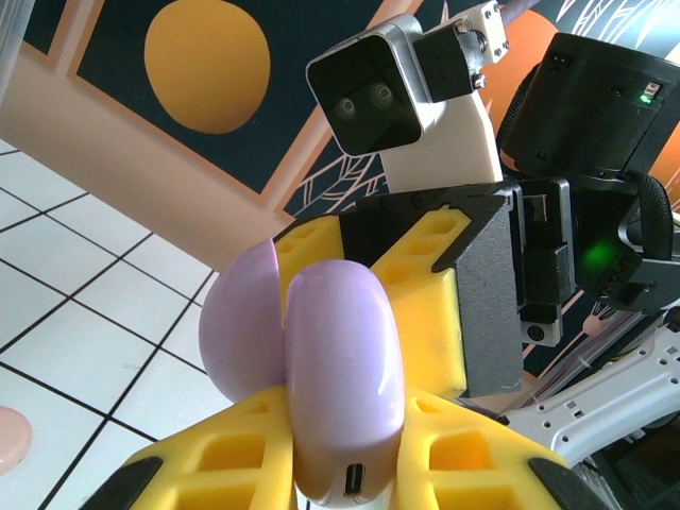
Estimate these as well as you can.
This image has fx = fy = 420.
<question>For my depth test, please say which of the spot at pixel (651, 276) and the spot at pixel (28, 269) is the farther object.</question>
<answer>the spot at pixel (28, 269)</answer>
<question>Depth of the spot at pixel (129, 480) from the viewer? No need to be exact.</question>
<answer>approx. 58 mm</answer>
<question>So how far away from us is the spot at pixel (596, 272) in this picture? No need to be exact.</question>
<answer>approx. 233 mm</answer>
